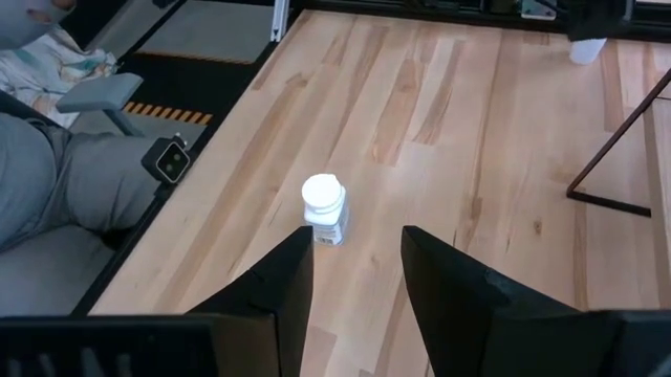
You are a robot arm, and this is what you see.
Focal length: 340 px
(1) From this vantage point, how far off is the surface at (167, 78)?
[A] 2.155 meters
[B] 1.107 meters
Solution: A
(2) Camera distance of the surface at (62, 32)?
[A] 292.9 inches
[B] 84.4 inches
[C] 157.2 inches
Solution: B
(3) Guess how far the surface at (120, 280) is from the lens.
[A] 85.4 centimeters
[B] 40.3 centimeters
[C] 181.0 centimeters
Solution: B
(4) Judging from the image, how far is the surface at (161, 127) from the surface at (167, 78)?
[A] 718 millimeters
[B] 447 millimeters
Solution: B
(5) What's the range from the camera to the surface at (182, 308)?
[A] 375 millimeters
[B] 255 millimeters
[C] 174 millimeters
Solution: A
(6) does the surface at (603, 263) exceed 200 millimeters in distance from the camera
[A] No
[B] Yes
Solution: B
